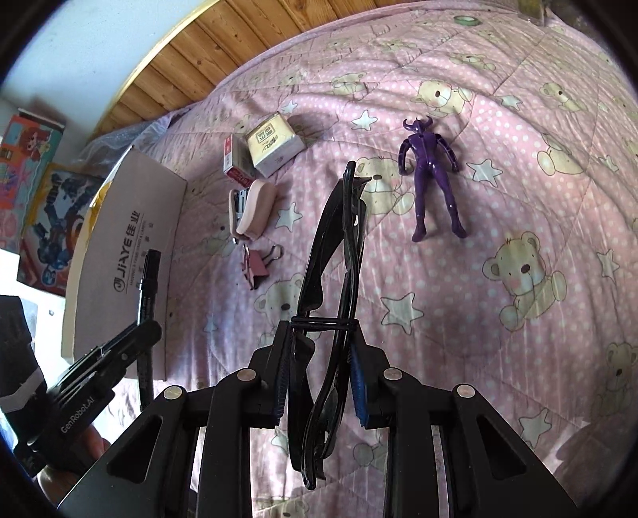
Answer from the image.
Q1. How far is pixel [263, 283] from pixel [400, 410]? Measure in inches.
A1. ~6.5 inches

Q2. Is pixel [358, 230] at less than 3 inches from the camera?
A2. no

Q3. Pixel [400, 410] and pixel [263, 283]: which one is nearer to the camera?
A3. pixel [400, 410]

Q4. Compute the depth of pixel [456, 326] in camera coordinates. Measure in inches.
A4. ~5.1 inches

